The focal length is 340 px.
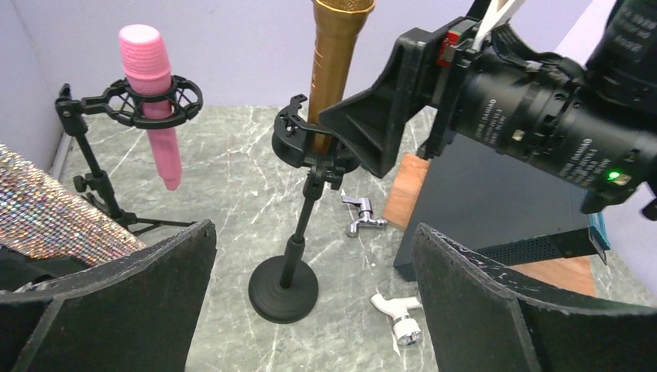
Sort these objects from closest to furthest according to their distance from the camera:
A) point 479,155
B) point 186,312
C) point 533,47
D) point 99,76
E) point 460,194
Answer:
point 186,312 < point 460,194 < point 479,155 < point 99,76 < point 533,47

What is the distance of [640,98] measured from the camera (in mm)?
170

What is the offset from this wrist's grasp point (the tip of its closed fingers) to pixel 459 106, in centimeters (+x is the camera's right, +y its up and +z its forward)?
(9.3, 7.1, 7.1)

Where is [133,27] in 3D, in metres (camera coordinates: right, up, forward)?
(-0.189, 0.157, 0.323)

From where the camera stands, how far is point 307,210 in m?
0.373

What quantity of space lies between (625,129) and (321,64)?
214 mm

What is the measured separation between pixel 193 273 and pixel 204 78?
27.81 inches

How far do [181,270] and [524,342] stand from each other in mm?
101

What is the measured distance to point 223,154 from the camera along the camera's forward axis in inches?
27.28

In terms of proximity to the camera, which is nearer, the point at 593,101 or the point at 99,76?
the point at 593,101

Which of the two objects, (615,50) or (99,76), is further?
(99,76)

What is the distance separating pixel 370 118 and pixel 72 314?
205 mm

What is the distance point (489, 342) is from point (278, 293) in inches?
18.34

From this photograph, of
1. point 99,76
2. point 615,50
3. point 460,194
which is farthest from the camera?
point 99,76

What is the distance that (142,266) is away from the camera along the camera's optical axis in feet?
0.300

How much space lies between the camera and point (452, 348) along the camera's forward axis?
10.1 centimetres

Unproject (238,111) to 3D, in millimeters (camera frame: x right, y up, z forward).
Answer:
(-211, 181, 788)

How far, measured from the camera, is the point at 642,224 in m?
0.731

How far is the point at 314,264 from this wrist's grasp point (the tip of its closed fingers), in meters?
0.440

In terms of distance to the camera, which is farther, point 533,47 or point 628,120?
point 533,47

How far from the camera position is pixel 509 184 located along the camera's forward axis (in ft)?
1.674

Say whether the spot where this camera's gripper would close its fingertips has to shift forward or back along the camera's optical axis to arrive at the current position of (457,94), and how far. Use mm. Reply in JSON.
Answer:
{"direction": "forward", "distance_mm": 60}

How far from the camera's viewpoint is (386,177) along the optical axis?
74.9 cm

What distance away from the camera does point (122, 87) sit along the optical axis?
0.373 metres

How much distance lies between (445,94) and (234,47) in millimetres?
605

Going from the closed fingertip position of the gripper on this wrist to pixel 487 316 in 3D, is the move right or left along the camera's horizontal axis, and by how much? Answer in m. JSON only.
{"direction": "right", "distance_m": 0.044}

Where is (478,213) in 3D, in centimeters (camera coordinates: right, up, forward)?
(23.1, -3.9, 51.1)
